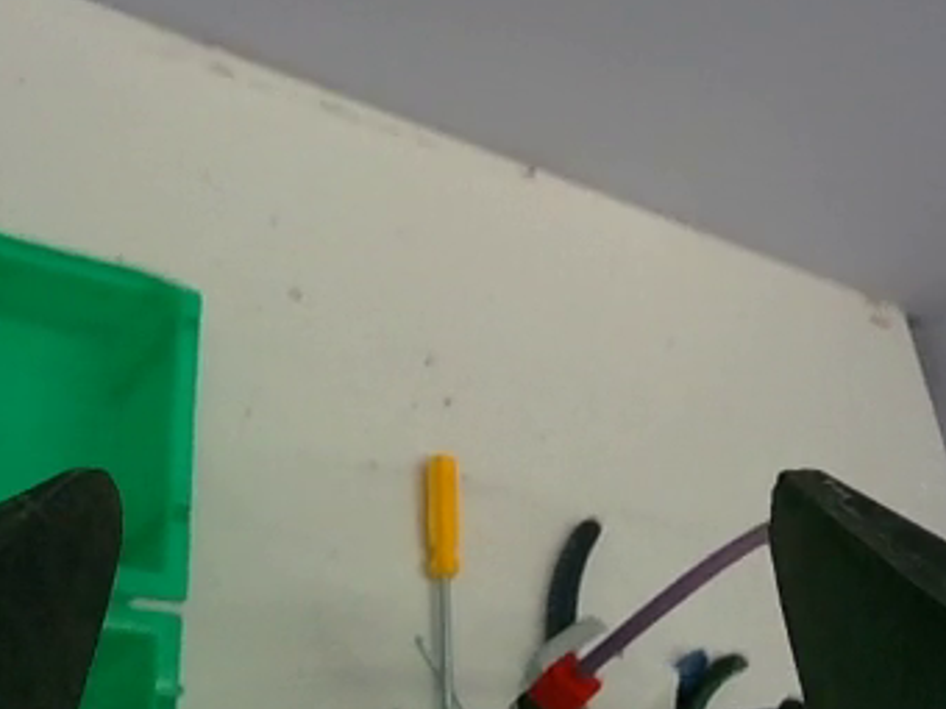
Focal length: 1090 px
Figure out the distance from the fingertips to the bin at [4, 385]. 39.0 cm.
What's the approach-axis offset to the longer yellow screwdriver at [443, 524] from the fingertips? 22.0 cm.
